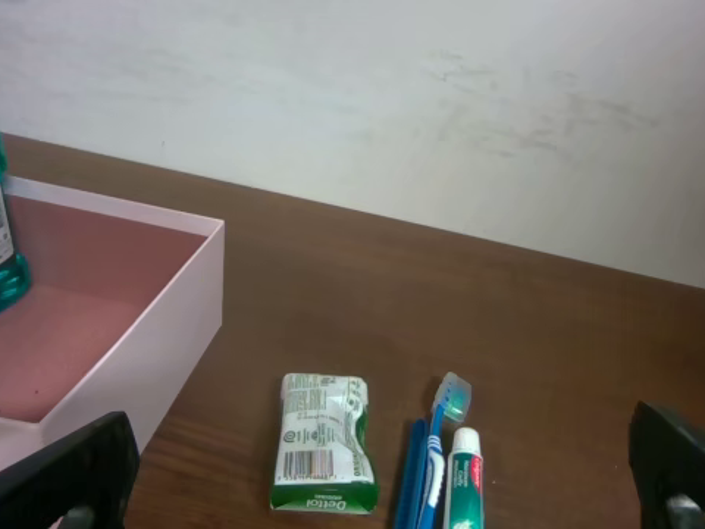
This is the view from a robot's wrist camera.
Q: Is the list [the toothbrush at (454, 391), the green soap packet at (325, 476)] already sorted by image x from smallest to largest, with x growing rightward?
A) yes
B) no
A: B) no
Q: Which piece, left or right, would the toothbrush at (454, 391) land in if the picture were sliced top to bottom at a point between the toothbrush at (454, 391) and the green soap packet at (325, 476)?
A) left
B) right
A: B) right
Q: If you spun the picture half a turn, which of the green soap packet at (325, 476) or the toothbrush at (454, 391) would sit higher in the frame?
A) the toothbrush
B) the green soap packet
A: B) the green soap packet
